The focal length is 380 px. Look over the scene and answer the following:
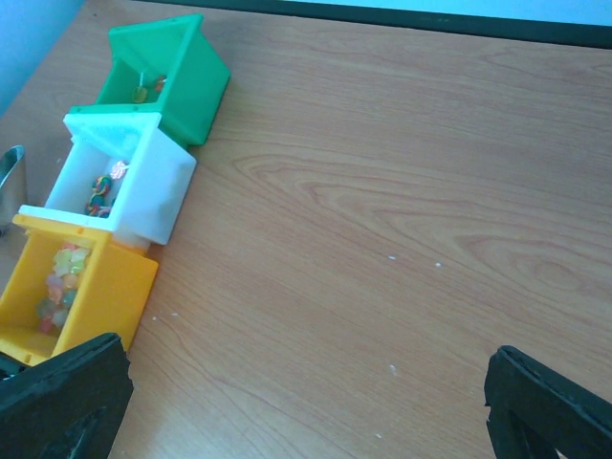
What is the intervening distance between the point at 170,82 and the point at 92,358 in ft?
1.13

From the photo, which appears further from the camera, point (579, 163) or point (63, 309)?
point (63, 309)

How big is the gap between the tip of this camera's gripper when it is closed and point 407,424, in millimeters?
204

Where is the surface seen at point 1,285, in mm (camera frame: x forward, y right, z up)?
(471, -388, -72)

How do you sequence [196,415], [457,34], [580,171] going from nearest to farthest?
[580,171]
[196,415]
[457,34]

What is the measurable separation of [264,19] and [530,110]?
33.2 cm

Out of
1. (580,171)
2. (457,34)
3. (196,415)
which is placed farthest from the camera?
(457,34)

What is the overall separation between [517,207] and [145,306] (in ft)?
1.14

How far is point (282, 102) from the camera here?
15.98 inches

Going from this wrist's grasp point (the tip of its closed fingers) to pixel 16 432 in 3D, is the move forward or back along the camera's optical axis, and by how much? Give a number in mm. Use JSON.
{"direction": "back", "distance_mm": 36}

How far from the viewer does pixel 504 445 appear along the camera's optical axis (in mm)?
84

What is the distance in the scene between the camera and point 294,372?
299 millimetres

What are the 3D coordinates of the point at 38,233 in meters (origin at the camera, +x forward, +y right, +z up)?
(0.412, -0.297, -0.005)

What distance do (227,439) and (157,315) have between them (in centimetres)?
13.7

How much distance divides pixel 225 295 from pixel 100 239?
4.60 inches

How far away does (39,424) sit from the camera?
64mm

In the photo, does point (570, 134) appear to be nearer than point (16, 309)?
Yes

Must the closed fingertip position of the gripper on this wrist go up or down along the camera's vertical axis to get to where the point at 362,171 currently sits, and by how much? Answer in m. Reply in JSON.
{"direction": "up", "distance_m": 0.086}

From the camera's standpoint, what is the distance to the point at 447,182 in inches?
12.12

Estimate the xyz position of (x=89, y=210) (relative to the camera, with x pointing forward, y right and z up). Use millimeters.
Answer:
(449, -262, 22)

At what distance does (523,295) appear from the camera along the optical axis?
25.9 cm

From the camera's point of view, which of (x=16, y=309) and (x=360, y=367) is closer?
(x=360, y=367)

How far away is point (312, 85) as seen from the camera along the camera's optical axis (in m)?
0.40

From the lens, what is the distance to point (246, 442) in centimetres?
29.3

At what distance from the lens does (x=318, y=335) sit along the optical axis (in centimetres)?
30.2

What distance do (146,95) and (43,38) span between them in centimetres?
37.9

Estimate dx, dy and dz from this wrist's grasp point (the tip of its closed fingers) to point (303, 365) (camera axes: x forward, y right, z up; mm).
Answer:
(203, -3, -75)
